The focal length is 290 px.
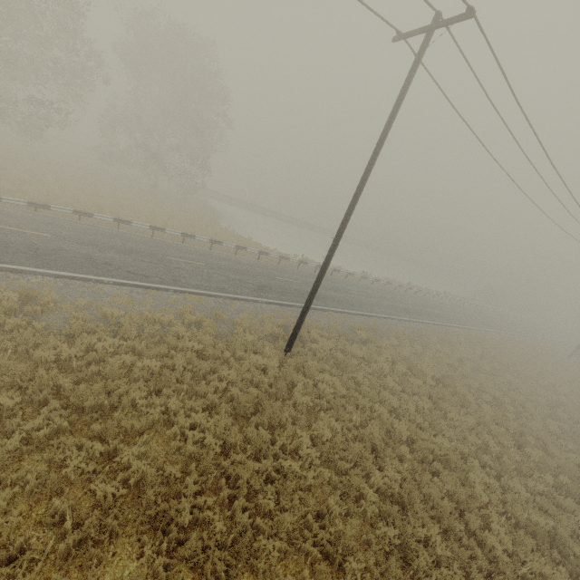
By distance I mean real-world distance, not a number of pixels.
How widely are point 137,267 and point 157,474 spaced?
34.8 ft

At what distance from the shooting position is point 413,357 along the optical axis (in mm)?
16625

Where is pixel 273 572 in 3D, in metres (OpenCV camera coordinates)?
(-0.32, 5.38, 5.53)

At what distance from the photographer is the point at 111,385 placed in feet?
25.6

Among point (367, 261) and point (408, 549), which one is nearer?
point (408, 549)

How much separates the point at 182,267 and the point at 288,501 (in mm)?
12831

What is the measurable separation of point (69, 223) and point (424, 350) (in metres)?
22.5

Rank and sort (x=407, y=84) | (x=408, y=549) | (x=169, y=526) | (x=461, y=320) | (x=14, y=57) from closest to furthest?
(x=169, y=526), (x=408, y=549), (x=407, y=84), (x=14, y=57), (x=461, y=320)

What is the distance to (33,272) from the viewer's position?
1089 centimetres

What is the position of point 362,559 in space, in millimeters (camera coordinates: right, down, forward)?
(1567, 5865, 6309)

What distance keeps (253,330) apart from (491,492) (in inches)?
401

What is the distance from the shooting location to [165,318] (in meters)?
10.8

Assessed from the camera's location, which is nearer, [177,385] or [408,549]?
[408,549]

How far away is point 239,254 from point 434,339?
16.2m

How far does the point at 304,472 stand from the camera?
719 cm

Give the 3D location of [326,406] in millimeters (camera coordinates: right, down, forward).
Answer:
(1312, 4163, 10367)

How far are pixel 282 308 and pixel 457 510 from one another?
37.0ft

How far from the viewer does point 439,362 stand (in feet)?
58.4

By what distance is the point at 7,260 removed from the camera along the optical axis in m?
10.8

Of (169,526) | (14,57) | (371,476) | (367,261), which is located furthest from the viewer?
(367,261)
